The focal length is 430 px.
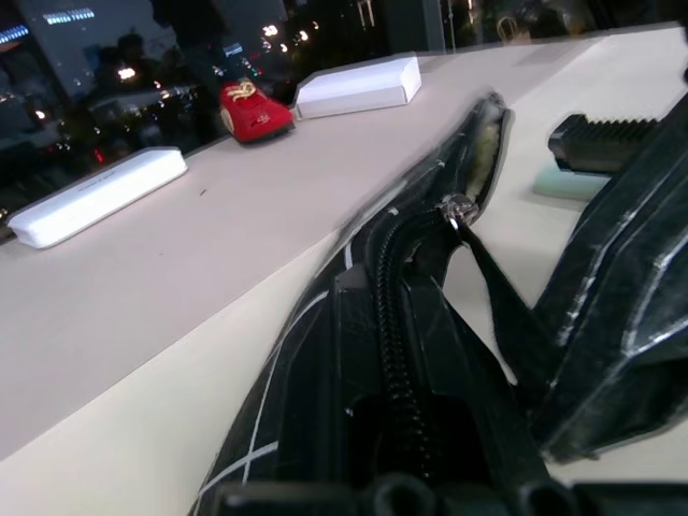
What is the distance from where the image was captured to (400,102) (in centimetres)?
54.2

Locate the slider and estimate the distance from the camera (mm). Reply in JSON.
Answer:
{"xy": [457, 210], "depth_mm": 105}

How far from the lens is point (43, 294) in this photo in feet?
1.131

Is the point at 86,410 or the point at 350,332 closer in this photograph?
the point at 350,332

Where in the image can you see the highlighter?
[564, 185]

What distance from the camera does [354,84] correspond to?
566mm

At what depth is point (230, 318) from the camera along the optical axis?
24.7cm

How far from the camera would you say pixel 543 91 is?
17.11 inches

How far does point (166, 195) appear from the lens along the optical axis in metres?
0.492

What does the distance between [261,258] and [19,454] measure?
165 millimetres

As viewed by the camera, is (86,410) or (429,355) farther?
(86,410)

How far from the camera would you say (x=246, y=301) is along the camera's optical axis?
257 millimetres

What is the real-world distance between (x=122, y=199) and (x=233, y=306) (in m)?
0.319

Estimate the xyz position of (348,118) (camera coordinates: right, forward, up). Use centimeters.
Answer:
(0.5, 55.7, 18.0)

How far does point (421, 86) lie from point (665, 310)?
59.8cm

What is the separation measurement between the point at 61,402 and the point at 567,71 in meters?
0.555

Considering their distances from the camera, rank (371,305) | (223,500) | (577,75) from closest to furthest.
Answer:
(223,500)
(371,305)
(577,75)

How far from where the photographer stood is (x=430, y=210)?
3.94 inches

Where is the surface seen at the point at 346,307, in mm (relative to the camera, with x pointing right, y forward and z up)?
(0, 70, -8)
